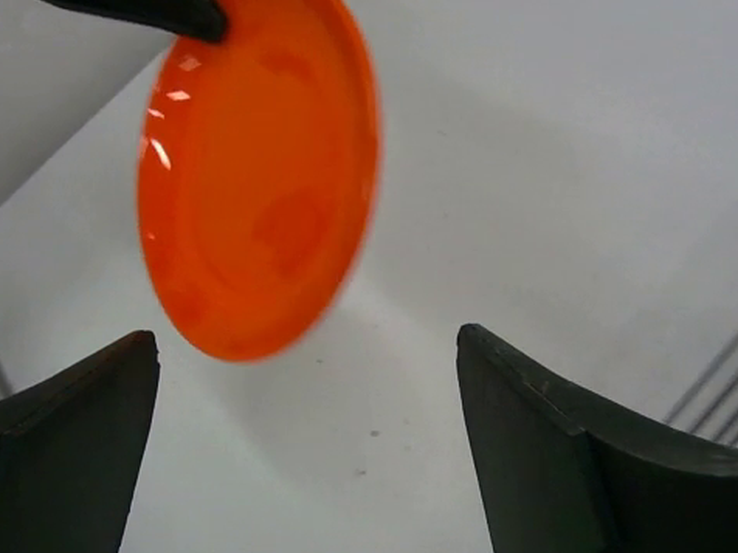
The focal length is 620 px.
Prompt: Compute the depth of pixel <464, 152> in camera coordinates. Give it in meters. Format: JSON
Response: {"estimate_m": 0.495}

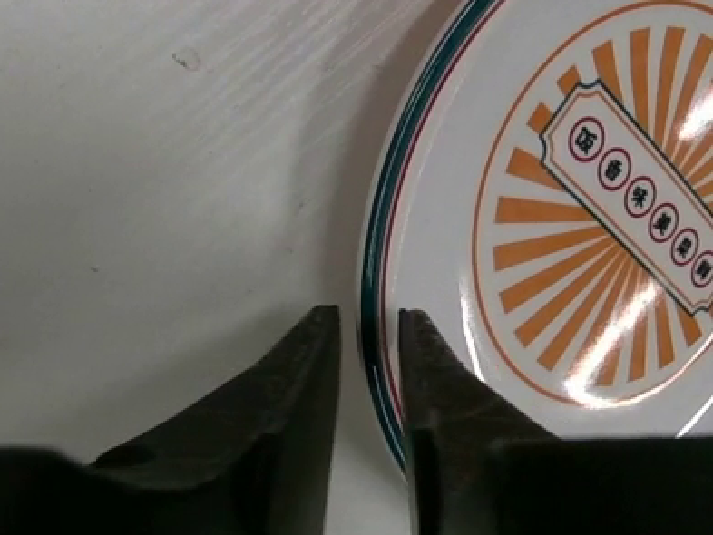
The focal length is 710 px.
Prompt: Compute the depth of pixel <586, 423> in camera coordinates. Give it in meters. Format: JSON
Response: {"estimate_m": 0.195}

